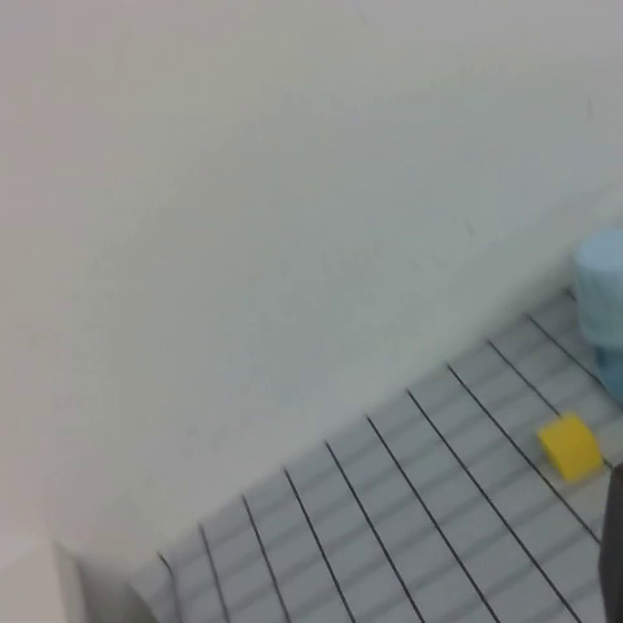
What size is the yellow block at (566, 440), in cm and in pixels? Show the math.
True span ≈ 5.1 cm
Edges: (555, 419), (587, 477)
Apparent span = √((587 − 555)² + (477 − 419)²) = 66 px
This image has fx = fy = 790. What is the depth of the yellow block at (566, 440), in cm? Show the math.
Distance from the camera = focal length × true span / apparent span = 790 × 5.1 / 66 = 61.0 cm
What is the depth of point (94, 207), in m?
0.577
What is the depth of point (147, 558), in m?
0.744
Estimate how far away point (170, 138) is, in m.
0.575
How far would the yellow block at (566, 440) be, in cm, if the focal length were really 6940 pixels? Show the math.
Distance from the camera = focal length × true span / apparent span = 6940 × 5.1 / 66 = 536.3 cm
